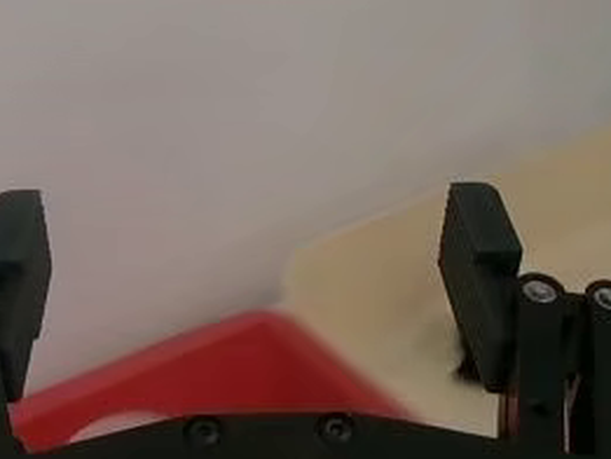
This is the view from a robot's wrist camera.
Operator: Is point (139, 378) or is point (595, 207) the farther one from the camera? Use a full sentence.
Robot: For point (139, 378) versus point (595, 207), the deeper object is point (595, 207).
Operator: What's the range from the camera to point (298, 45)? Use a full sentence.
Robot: From the viewpoint of this photo, point (298, 45) is 20.6 inches away.
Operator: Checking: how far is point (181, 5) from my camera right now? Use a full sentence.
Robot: Relative to the camera, point (181, 5) sits at a depth of 18.3 inches.
